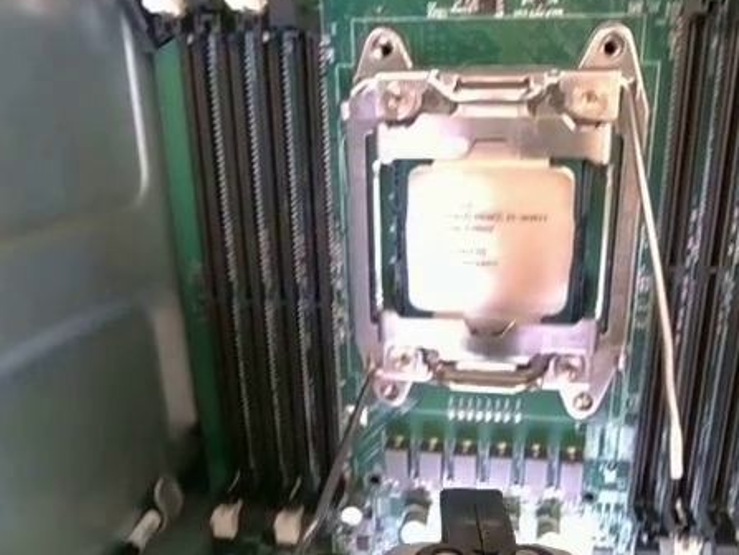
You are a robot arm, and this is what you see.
From the viewpoint of this shot, is the spot at pixel 637,55 under 3 in away?
Answer:
No.
Please report the distance between the lens and the spot at pixel 425,375.
Answer:
Around 7.2 in.
what is distance of the spot at pixel 101,301 to the camera
Answer:
Around 6.6 in.
Report the depth value at the spot at pixel 40,359.
Answer:
Around 5.8 in.
What's the z-distance of the spot at pixel 619,265 from the camera?
Answer:
Around 6.5 in.
does the camera sit more than 16 in from the spot at pixel 680,522
Answer:
No.
